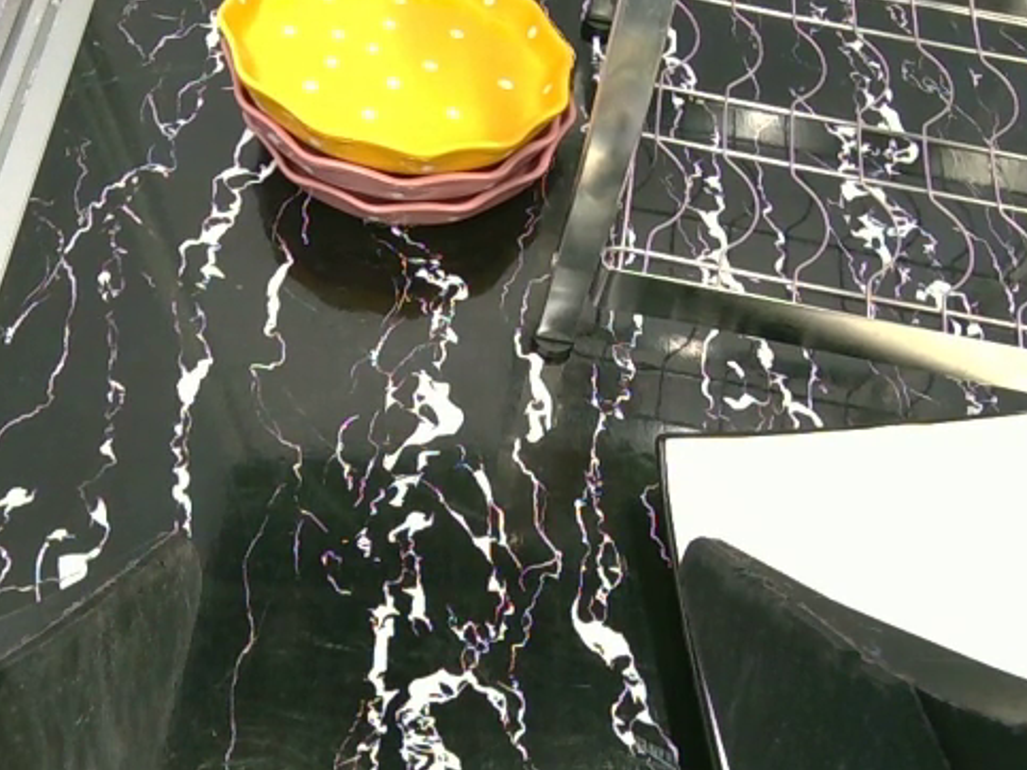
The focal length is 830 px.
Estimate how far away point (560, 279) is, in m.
0.394
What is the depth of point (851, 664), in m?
0.090
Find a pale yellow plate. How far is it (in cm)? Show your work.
Position in the image: (396, 58)
Edge pixels: (222, 11), (567, 103)
Size in pixels = sqrt((567 - 222)**2 + (103 - 11)**2) = 357 px
Actual size ~ 19.2 cm
Depth = focal length * actual size / size in pixels = 830 * 19.2 / 357 = 44.6 cm
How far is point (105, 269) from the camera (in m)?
0.451
